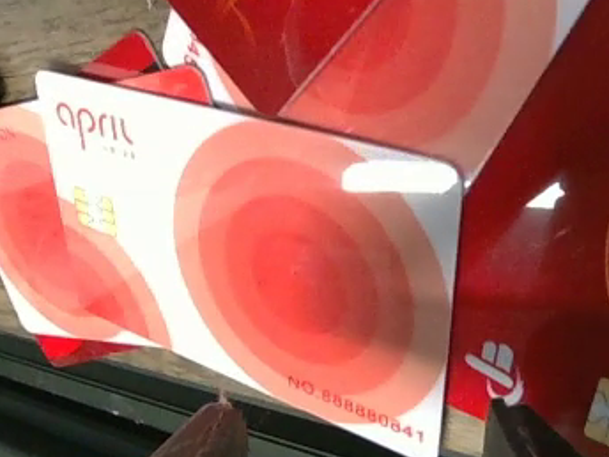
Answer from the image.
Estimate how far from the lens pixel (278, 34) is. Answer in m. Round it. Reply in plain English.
0.09 m, roughly.
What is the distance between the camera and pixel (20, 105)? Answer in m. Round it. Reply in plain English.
I'd say 0.14 m.
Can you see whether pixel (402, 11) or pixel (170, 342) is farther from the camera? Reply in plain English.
Farther: pixel (170, 342)
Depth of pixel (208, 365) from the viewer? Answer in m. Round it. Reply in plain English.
Roughly 0.14 m.
